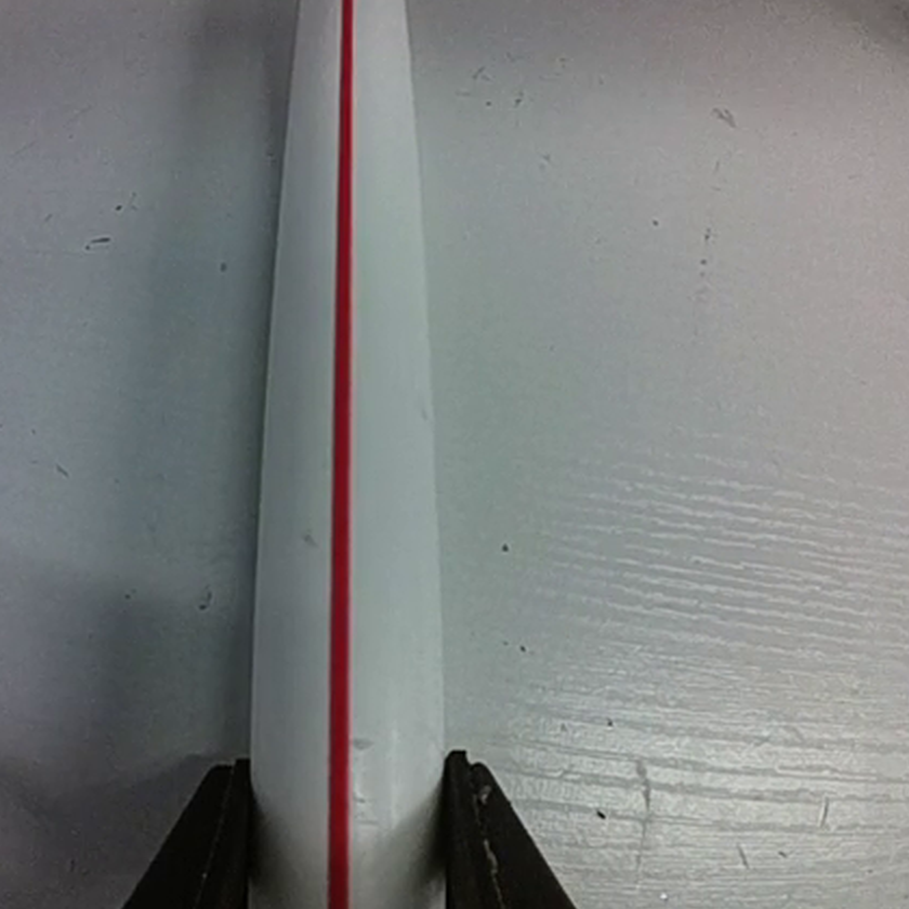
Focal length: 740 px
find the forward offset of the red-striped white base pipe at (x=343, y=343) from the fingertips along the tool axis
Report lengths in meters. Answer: roughly 0.052 m
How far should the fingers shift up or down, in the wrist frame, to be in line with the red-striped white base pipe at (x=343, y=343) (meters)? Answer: 0.046 m up
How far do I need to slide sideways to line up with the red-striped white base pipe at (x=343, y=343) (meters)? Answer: 0.003 m left
